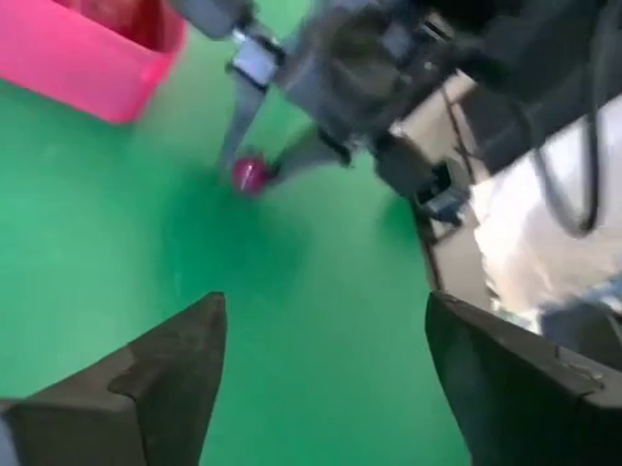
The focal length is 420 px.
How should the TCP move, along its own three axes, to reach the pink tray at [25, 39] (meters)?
0.148 m left / 0.079 m up / 0.141 m forward
